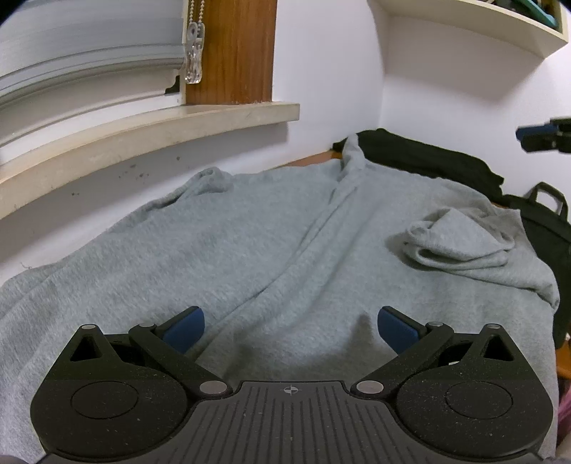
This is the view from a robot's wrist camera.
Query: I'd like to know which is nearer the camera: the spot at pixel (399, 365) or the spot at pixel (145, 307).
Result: The spot at pixel (399, 365).
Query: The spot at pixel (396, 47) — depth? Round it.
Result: ~63 cm.
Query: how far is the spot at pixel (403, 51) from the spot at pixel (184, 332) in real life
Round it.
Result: ~92 cm.
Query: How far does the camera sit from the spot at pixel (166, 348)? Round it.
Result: ~8 cm.
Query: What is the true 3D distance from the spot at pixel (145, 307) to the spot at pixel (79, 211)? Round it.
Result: ~14 cm.
